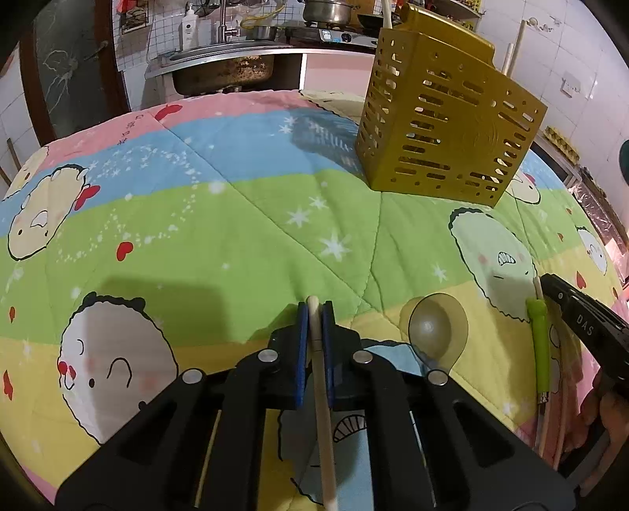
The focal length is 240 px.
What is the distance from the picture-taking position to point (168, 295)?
116mm

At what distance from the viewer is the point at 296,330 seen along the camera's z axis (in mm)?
96

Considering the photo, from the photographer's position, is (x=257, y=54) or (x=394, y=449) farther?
(x=257, y=54)

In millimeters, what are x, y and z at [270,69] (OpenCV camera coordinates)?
(-185, -769, 815)

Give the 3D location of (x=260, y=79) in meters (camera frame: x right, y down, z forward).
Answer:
(-0.228, -0.724, 0.828)

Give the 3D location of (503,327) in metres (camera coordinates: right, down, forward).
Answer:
(0.131, 0.053, 0.124)

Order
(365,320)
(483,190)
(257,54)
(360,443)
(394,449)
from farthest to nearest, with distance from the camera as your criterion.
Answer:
(257,54) → (483,190) → (365,320) → (360,443) → (394,449)

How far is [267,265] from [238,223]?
0.121 ft

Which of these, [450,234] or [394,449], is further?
[450,234]

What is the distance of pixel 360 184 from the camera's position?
0.19m

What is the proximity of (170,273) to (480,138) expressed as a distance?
0.790ft

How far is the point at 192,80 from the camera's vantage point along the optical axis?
67.7 centimetres

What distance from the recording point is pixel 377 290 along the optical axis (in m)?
0.13

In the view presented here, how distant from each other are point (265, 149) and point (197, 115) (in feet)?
0.39

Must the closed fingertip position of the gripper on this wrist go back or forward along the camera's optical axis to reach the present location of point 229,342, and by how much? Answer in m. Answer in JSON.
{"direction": "back", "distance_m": 0.022}

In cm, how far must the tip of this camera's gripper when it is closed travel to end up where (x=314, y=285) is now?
1.6

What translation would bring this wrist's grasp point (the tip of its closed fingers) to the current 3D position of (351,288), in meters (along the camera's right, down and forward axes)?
(0.021, -0.014, 0.003)

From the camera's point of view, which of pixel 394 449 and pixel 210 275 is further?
pixel 210 275

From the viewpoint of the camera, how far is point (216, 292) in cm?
12.2

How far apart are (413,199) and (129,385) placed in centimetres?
23.1

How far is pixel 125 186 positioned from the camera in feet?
0.52

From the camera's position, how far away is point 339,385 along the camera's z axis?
70 mm

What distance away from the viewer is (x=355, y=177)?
19.0 centimetres

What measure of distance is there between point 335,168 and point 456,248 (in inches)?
4.51

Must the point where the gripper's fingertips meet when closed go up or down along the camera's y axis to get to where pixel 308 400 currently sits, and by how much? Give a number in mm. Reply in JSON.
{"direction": "down", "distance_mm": 34}

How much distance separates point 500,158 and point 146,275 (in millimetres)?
287

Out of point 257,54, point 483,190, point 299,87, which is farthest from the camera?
point 299,87
